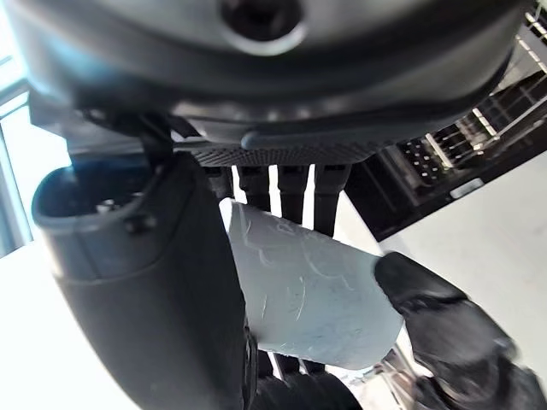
depth of the spot at pixel (525,288) (centimeters): 39.6
closer to camera (the spot at pixel (216,335) vs the spot at pixel (297,270)): spot at pixel (216,335)
deeper object, the spot at pixel (85,120) vs the spot at pixel (267,171): spot at pixel (267,171)
closer: the spot at pixel (294,196) or the spot at pixel (115,337): spot at pixel (115,337)
the spot at pixel (85,120) → the spot at pixel (267,171) length (centimeters): 10.2
